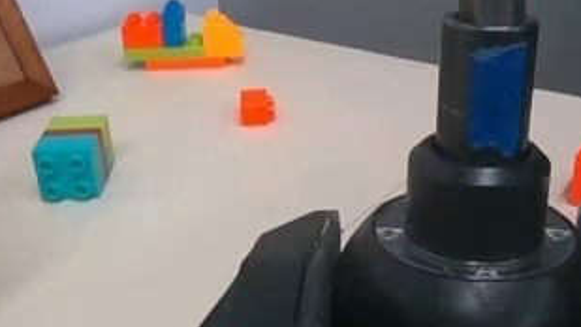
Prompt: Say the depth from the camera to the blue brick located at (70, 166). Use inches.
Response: approx. 15.7 in

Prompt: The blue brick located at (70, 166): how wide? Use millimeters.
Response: approx. 34 mm

